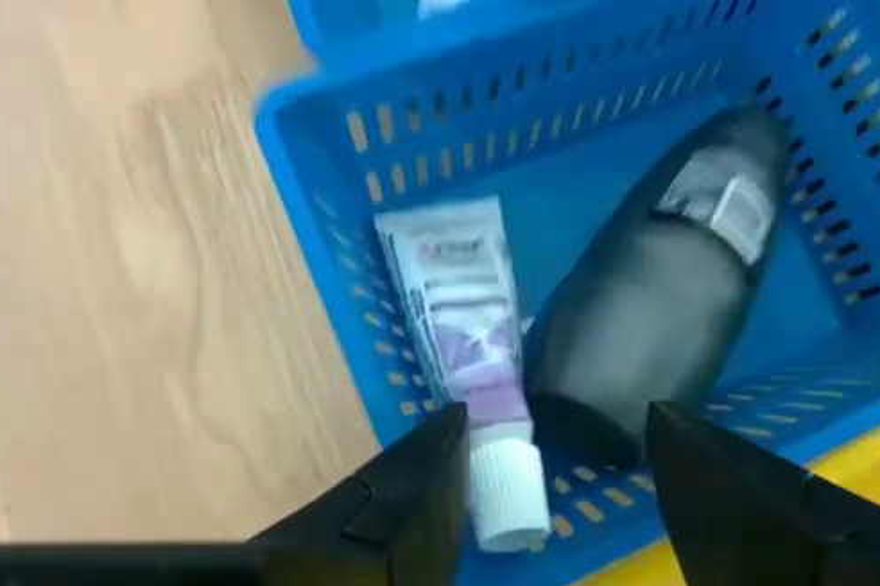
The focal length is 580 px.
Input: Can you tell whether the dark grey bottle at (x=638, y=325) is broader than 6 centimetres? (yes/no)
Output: No
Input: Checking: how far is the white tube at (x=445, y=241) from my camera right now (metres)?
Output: 0.145 metres
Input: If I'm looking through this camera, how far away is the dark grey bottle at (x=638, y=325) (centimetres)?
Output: 13.0 centimetres
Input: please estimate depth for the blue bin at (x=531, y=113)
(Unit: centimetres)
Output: 16.0 centimetres
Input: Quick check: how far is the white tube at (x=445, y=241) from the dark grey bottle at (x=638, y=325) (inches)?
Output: 2.0 inches
